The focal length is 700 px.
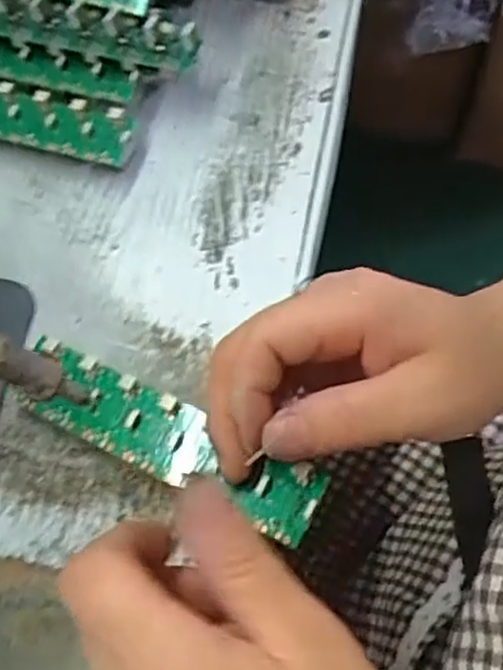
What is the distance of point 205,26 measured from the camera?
1.306 feet

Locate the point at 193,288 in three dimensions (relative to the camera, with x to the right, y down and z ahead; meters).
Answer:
(-0.027, -0.021, 0.327)

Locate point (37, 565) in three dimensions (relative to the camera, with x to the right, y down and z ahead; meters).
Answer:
(-0.083, 0.090, 0.269)

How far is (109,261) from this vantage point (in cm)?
33.5

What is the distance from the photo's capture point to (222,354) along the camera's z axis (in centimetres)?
25.9

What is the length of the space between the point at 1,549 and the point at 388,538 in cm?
25.0

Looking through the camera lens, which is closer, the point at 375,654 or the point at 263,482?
the point at 263,482

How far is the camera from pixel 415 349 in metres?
0.238

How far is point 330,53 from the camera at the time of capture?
15.85 inches

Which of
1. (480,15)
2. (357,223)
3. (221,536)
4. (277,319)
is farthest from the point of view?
(357,223)

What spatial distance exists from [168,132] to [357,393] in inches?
8.02

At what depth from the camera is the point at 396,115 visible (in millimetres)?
1165

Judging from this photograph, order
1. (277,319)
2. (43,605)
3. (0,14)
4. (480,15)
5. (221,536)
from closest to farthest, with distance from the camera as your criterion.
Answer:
1. (221,536)
2. (277,319)
3. (43,605)
4. (0,14)
5. (480,15)

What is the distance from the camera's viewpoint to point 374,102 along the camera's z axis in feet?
3.773

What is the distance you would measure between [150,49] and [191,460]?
0.217m

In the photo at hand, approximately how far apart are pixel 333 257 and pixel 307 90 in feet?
3.334

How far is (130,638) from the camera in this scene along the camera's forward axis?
0.175 metres

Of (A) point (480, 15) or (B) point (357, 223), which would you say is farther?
(B) point (357, 223)

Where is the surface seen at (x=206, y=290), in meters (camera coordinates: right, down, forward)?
(-0.021, -0.020, 0.328)

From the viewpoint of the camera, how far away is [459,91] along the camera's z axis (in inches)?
43.27

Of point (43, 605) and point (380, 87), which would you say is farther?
point (380, 87)

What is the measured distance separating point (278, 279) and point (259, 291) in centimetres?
1.1

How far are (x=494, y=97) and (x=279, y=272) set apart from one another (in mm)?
908
